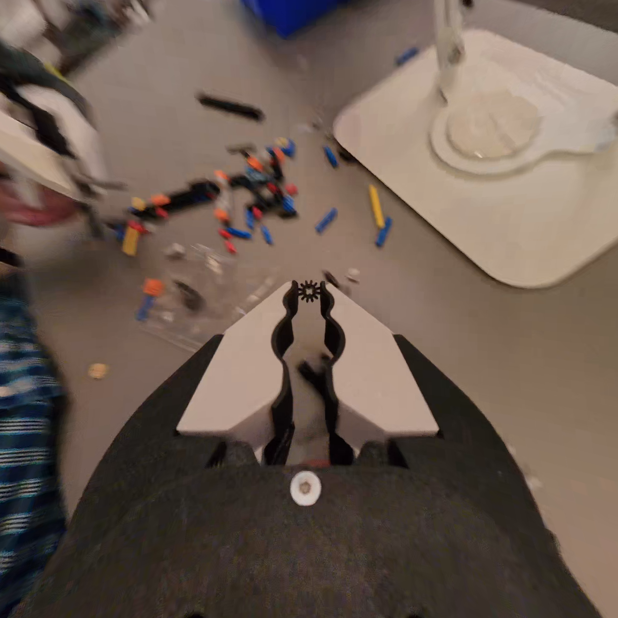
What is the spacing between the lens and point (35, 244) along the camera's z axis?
313 millimetres

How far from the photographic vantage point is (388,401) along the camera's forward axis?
0.231 ft

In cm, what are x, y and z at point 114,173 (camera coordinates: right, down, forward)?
(-23.8, -16.6, 31.8)

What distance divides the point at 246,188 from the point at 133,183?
154mm

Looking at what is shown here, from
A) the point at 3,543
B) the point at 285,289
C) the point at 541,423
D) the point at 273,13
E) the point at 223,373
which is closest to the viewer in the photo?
the point at 223,373

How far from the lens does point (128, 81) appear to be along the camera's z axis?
379 mm

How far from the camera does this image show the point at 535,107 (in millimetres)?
194

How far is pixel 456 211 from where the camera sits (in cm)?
19.2

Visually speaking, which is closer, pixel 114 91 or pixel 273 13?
pixel 273 13

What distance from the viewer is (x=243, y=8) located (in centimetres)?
36.1

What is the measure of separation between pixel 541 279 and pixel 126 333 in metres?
0.325

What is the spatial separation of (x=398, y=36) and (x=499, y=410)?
1.190 ft

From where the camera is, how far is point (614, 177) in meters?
0.171

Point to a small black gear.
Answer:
[308, 291]

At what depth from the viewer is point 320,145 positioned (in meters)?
0.251

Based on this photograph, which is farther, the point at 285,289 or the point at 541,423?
the point at 541,423

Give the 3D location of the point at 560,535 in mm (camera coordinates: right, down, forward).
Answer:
(124, 112, 128)

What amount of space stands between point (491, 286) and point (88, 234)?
1.305 ft
